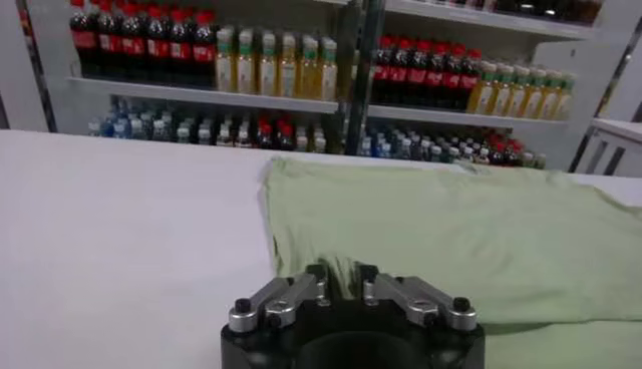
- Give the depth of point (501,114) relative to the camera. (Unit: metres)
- 1.32m.
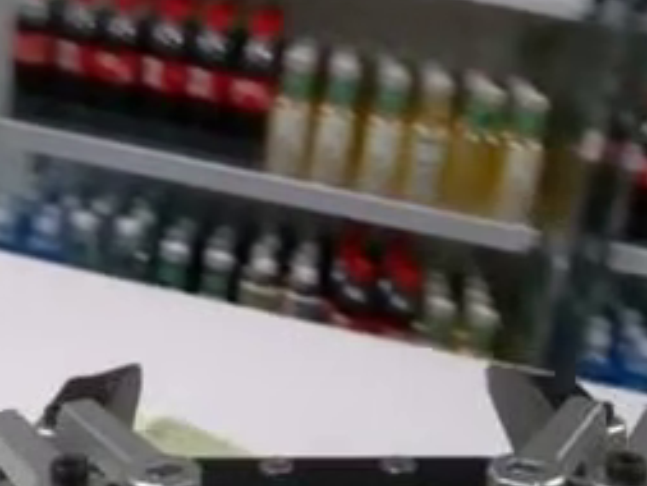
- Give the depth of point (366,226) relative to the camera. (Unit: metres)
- 1.51m.
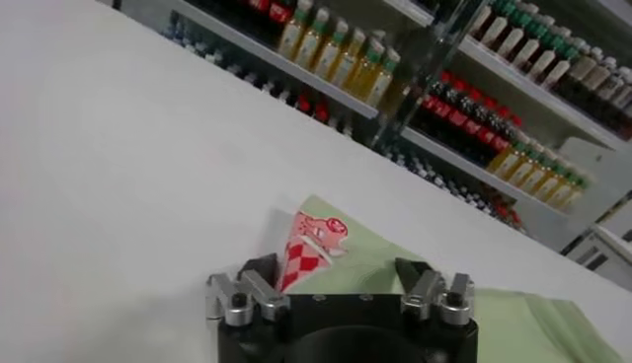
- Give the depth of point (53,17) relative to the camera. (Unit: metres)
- 0.36m.
